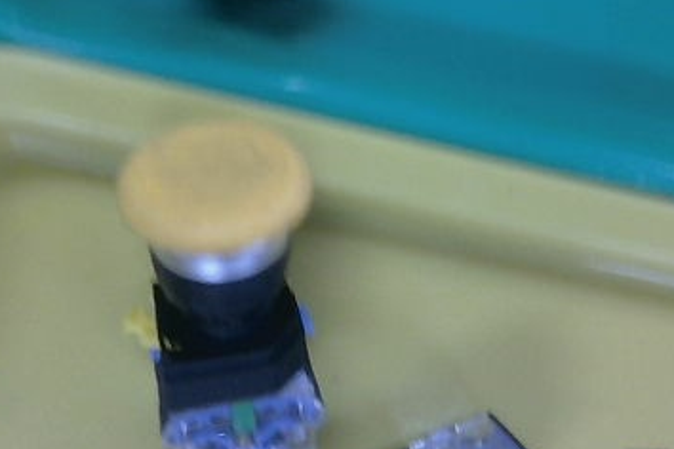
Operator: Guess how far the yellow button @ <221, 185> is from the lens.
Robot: Roughly 17.1 centimeters
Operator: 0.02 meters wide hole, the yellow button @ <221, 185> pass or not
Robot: No
